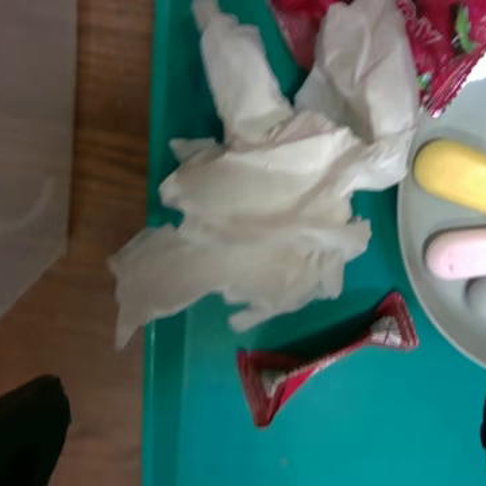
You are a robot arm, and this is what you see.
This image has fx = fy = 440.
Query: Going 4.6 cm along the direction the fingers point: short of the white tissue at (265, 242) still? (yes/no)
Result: yes
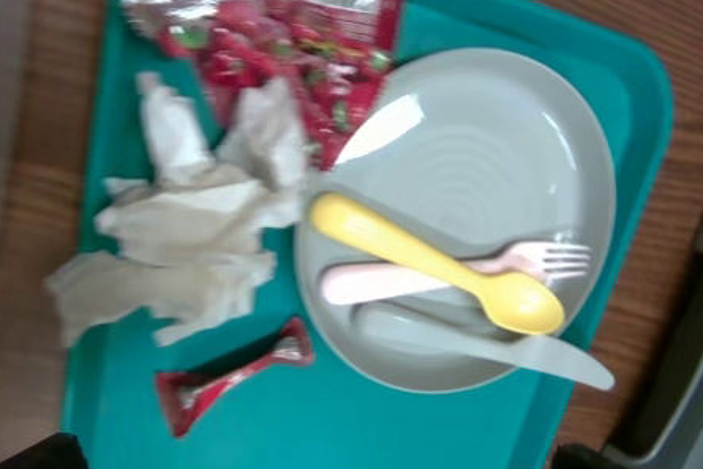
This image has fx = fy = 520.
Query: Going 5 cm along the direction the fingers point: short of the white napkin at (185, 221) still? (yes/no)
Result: yes
